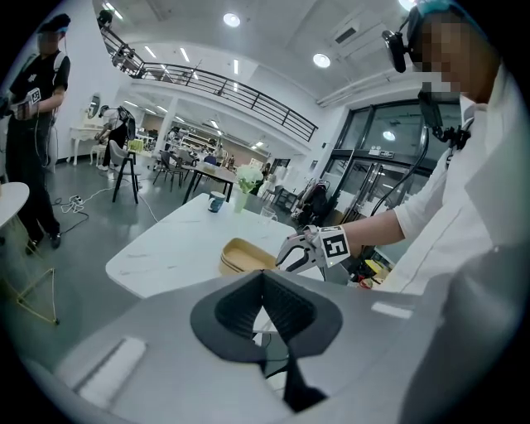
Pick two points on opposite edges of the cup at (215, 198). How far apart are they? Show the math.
Real size ≈ 9.8 cm
Edge pixels: (212, 211), (218, 192)
Apparent size = √((218 − 212)² + (211 − 192)²) = 20 px
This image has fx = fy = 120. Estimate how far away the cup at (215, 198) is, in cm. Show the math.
Depth = focal length × real size ÷ apparent size = 120 × 9.8 ÷ 20 = 58.8 cm
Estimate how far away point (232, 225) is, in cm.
57.0
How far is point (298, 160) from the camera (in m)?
3.876
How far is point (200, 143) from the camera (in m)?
3.776
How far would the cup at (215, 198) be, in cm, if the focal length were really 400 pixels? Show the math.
Depth = focal length × real size ÷ apparent size = 400 × 9.8 ÷ 20 = 196.0 cm
